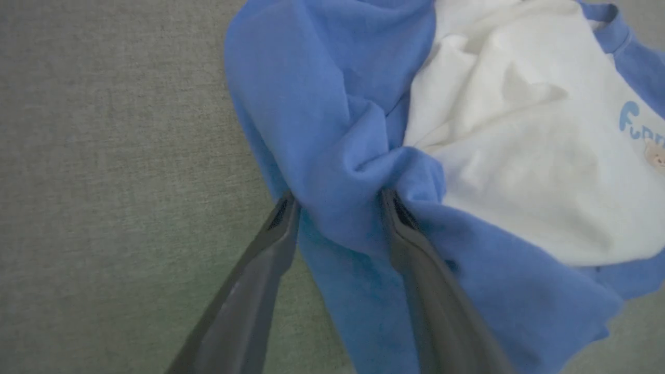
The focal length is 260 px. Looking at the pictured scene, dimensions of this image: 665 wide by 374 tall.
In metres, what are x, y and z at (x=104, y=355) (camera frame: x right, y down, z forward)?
(-0.101, 0.080, 0.108)

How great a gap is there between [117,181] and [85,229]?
0.083ft

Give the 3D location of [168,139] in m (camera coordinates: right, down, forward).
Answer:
(-0.078, -0.019, 0.123)

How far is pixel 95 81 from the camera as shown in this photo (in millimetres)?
120

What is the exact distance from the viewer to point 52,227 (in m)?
0.110

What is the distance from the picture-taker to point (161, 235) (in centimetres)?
11.8

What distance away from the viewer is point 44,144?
11.3cm

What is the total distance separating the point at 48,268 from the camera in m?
0.108

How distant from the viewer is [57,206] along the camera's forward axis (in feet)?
0.364

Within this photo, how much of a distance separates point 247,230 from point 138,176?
0.184 feet

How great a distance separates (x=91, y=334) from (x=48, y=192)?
0.067 metres

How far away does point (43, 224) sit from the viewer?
0.358 ft

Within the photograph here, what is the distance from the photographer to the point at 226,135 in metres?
0.129

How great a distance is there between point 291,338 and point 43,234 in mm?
124

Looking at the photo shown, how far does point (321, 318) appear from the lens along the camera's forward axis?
0.129m

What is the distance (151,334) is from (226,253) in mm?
48

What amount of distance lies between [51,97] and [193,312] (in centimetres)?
12.2

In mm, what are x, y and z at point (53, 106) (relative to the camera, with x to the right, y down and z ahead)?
(-131, -34, 115)
